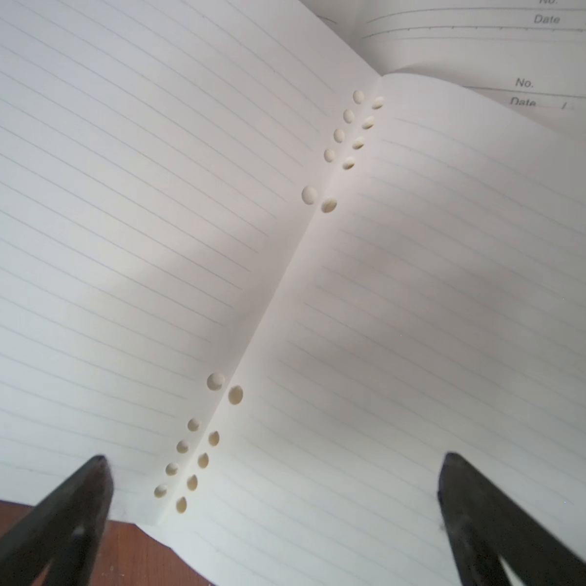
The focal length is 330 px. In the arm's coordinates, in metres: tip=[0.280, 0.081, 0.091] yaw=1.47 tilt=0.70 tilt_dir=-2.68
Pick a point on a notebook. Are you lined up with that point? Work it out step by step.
Notebook: pixel (242, 265)
Where the gripper would land, going straight down: (340, 415)
Error right in the picture ≈ -0.040 m
Error up in the picture ≈ 0.067 m
Picture right, in the arm's axes = (cos(yaw), sin(yaw)) = (cos(1.47), sin(1.47)) = (0.101, 0.995)
Picture up, in the arm's axes = (-sin(yaw), cos(yaw)) = (-0.995, 0.101)
Move = error right × picture right + error up × picture up = -0.040 × (0.101, 0.995) + 0.067 × (-0.995, 0.101) = (-0.071, -0.033) m
Target = tip + move = (0.280, 0.081) + (-0.071, -0.033) = (0.209, 0.048) m
Length of the move = √((-0.071)² + (-0.033)²) = 0.078 m
Lined up (within 0.02 m)? 0.078 ≥ 0.02, so no
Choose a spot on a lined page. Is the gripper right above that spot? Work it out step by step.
Lined page: pixel (512, 285)
Where the gripper would land, going straight down: (340, 415)
Error right in the picture ≈ 0.075 m
Error up in the picture ≈ 0.057 m
Picture right, in the arm's axes = (cos(yaw), sin(yaw)) = (cos(1.47), sin(1.47)) = (0.101, 0.995)
Picture up, in the arm's axes = (-sin(yaw), cos(yaw)) = (-0.995, 0.101)
Move = error right × picture right + error up × picture up = 0.075 × (0.101, 0.995) + 0.057 × (-0.995, 0.101) = (-0.049, 0.080) m
Target = tip + move = (0.280, 0.081) + (-0.049, 0.080) = (0.231, 0.161) m
Length of the move = √((-0.049)² + 0.080²) = 0.094 m
Lined up (within 0.02 m)? 0.094 ≥ 0.02, so no
